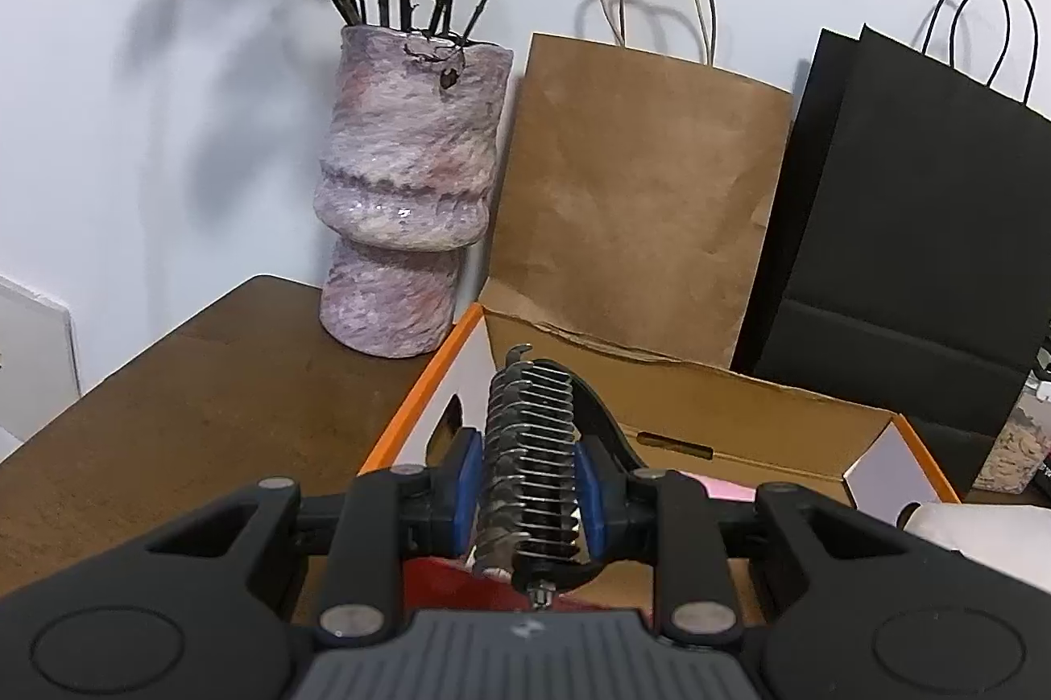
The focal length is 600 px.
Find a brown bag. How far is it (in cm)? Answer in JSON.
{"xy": [643, 168], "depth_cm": 43.0}
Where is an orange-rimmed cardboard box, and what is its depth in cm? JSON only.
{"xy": [696, 419], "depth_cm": 42.0}
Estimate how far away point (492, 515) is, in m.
0.13
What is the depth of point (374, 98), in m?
0.37
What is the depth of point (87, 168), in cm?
57.2
